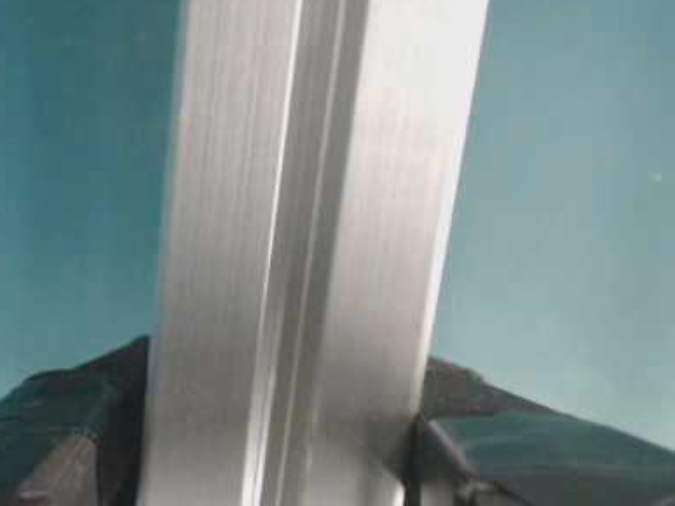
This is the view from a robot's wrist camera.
How far is the rail at (x=320, y=156) from where the picture was taken?
112 millimeters or so.

What's farther from the viewpoint: pixel (x=668, y=262) or pixel (x=255, y=231)?
Pixel (x=668, y=262).

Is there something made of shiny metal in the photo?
Yes, there is a shiny metal piece in view.

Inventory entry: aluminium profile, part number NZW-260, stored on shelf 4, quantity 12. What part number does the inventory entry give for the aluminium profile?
The part number is NZW-260.

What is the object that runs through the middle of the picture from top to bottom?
It is a silvery metal bar with a groove along its length.

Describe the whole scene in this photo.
A silvery metal bar with a groove along its length runs from the top of the photo to the bottom, leaning slightly. Behind it is a smooth blue-green surface. Dark gripper parts reach in at the lower left and lower right, on either side of the bar.

